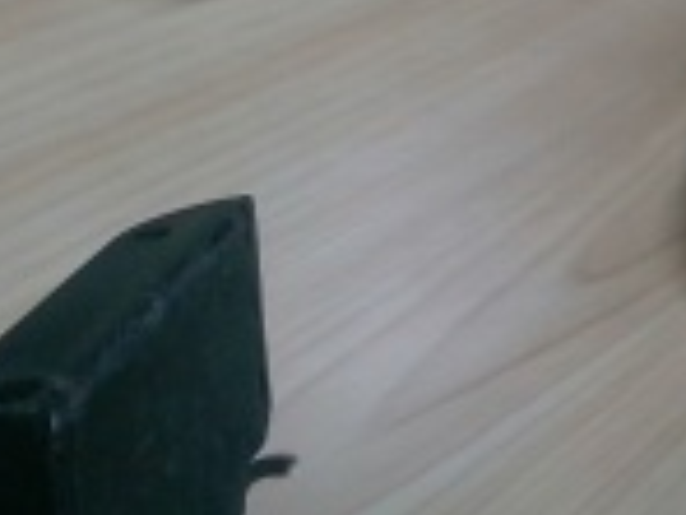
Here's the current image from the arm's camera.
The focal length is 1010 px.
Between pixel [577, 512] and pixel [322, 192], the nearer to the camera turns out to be pixel [577, 512].
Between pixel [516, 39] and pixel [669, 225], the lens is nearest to pixel [669, 225].
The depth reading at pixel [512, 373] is 6.7 inches.
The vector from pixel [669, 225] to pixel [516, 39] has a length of 2.4 inches.
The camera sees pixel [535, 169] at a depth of 8.0 inches.
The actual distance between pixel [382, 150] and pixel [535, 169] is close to 1.2 inches.
